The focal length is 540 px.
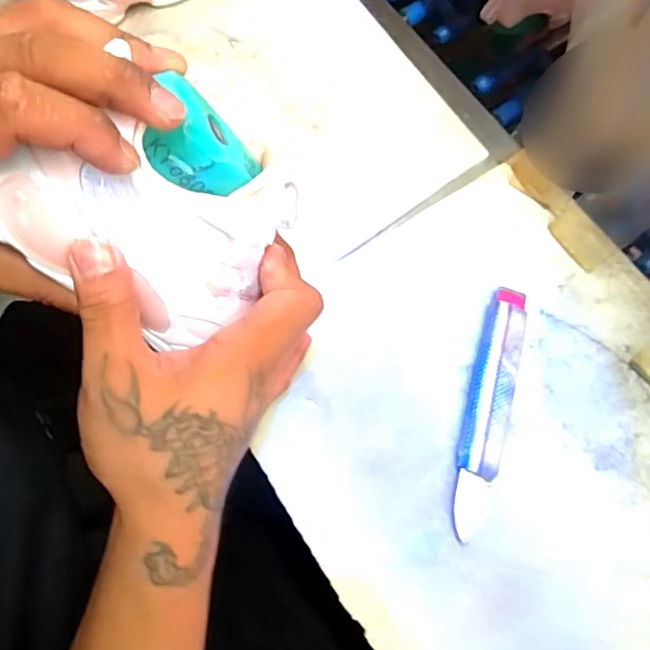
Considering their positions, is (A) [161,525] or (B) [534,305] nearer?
(A) [161,525]

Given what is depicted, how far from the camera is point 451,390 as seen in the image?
0.363 m

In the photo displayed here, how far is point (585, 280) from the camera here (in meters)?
0.386

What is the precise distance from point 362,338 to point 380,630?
181 millimetres

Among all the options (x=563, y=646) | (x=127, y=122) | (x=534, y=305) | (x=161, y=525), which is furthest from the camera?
(x=534, y=305)

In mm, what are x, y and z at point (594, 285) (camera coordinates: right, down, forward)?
(192, -28, 385)

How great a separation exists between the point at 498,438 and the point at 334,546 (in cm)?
12.3

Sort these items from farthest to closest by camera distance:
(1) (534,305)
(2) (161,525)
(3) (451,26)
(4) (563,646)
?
(3) (451,26), (1) (534,305), (4) (563,646), (2) (161,525)

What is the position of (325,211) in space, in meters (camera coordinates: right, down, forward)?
(0.000, -0.086, 0.410)

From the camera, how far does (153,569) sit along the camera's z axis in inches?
9.04

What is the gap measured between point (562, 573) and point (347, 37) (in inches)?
16.98

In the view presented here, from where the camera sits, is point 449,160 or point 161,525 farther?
point 449,160

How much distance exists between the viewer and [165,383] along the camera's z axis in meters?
0.233

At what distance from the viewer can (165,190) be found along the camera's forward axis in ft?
0.763

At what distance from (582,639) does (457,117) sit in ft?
1.220

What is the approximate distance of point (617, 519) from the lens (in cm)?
33.5

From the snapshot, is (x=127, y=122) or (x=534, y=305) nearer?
(x=127, y=122)

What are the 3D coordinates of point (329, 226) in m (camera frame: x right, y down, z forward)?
(0.003, -0.074, 0.406)

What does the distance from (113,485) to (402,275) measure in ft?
0.788

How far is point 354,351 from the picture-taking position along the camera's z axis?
374 millimetres

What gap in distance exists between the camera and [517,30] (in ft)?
1.599

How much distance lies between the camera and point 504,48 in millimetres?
493

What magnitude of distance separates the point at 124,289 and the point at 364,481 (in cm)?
19.9
